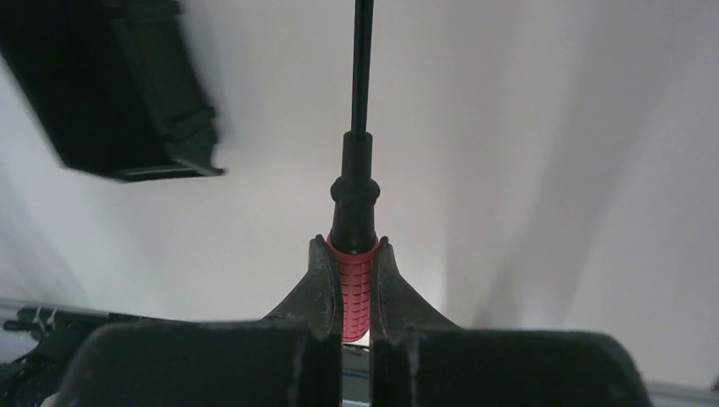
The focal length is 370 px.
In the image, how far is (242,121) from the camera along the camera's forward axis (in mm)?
355

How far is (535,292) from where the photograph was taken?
1.347 feet

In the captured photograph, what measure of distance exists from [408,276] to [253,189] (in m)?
0.201

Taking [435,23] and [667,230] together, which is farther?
[667,230]

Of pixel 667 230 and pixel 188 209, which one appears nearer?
pixel 667 230

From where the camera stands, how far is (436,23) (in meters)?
0.287

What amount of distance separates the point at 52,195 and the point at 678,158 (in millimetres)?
665

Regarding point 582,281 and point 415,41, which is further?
point 582,281

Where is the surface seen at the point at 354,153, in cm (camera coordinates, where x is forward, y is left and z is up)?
(11.3, 0.2, 1.6)

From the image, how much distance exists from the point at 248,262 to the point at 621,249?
41.2cm

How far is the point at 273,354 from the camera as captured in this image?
0.108ft

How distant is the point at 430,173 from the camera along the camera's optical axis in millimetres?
354

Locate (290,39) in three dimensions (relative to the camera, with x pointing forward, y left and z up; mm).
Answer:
(309, 61, 139)

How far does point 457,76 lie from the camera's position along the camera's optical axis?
30.5 centimetres

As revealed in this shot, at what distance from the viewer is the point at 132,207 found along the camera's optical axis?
431 millimetres

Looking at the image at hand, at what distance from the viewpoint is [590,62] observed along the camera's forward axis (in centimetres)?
28.5

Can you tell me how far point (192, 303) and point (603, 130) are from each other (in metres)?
0.523
